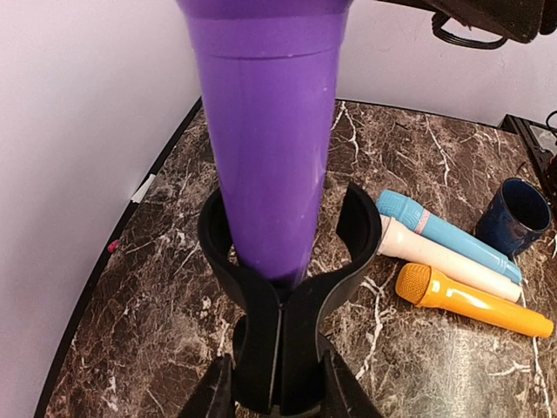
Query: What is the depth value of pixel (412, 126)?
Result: The camera is 51.2 cm from pixel (412, 126).
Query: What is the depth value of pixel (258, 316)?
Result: The camera is 9.4 cm from pixel (258, 316).
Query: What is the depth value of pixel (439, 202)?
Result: The camera is 40.1 cm from pixel (439, 202).
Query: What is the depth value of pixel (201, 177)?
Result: The camera is 47.1 cm from pixel (201, 177).
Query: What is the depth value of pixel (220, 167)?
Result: The camera is 8.0 cm from pixel (220, 167).
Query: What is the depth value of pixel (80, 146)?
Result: The camera is 34.7 cm from pixel (80, 146).
